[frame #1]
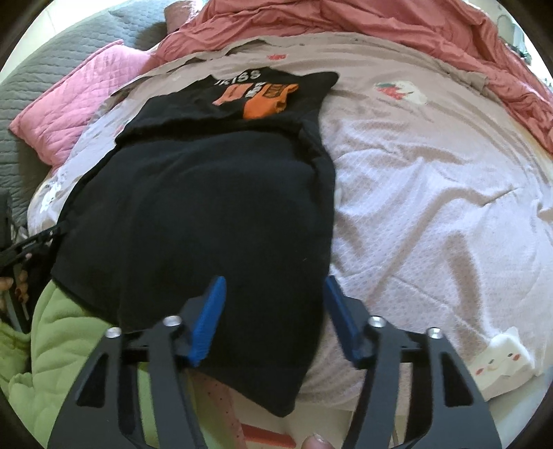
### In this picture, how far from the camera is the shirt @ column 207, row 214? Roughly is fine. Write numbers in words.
seventeen centimetres

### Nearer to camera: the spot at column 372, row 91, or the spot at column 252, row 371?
the spot at column 252, row 371

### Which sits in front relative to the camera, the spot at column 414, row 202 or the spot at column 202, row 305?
the spot at column 202, row 305

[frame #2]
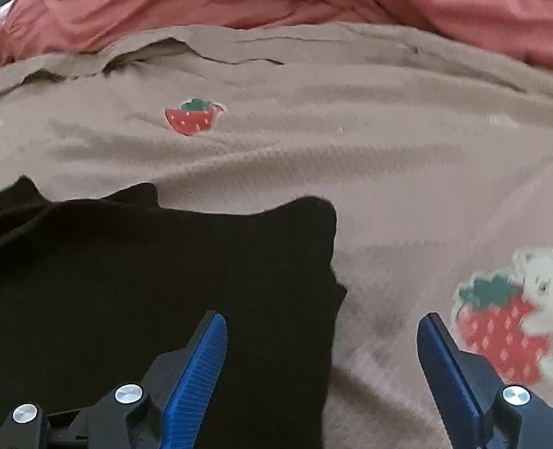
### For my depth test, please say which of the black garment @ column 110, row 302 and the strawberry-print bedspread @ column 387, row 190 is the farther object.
the strawberry-print bedspread

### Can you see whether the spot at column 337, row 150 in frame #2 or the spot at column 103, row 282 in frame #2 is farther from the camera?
the spot at column 337, row 150 in frame #2

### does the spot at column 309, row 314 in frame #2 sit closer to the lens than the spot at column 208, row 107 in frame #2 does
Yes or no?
yes

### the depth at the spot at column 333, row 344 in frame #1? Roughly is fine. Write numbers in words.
twelve centimetres

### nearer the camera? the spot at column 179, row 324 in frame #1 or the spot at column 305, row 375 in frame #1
the spot at column 179, row 324 in frame #1

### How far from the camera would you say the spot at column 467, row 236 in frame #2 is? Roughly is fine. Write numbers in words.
twenty centimetres

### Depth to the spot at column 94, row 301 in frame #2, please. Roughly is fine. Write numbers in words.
eighteen centimetres

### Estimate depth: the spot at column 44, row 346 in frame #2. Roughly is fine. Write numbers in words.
sixteen centimetres

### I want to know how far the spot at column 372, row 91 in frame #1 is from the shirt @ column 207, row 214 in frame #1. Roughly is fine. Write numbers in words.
twenty-nine centimetres

